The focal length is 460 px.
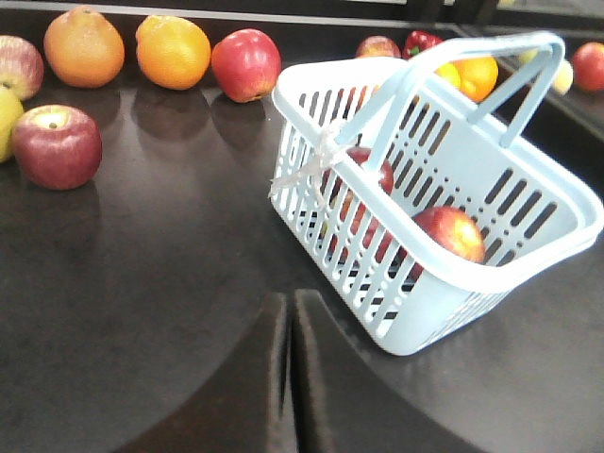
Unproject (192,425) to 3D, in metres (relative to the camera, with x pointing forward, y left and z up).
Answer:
(0.063, 0.013, -0.029)

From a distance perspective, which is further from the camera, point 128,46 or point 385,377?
point 128,46

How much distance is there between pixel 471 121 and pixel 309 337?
0.431 metres

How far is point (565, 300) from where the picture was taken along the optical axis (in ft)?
1.684

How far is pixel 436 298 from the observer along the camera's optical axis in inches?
13.53

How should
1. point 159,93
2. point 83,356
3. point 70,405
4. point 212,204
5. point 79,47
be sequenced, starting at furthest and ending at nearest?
1. point 159,93
2. point 79,47
3. point 212,204
4. point 83,356
5. point 70,405

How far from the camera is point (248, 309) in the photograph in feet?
1.379

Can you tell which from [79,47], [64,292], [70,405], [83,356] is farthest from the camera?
[79,47]

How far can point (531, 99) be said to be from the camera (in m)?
0.407

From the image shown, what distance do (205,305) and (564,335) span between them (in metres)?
0.365

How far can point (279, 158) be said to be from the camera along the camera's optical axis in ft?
1.489

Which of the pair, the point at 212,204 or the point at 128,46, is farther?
the point at 128,46

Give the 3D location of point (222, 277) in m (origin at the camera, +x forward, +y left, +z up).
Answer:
(0.440, 0.064, -0.067)

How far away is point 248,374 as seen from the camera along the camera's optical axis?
7.8cm

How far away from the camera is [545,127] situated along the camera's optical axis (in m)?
0.743

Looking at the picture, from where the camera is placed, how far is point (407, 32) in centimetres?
85.7

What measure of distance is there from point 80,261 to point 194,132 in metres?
0.234

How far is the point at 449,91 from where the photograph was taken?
0.482 meters

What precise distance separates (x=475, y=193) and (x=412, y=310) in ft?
0.575

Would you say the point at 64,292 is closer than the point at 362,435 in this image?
No

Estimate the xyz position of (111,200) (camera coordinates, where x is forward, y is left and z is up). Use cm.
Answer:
(48.2, 18.4, 0.8)

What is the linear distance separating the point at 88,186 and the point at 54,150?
0.214ft

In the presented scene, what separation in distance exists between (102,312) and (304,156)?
0.217m
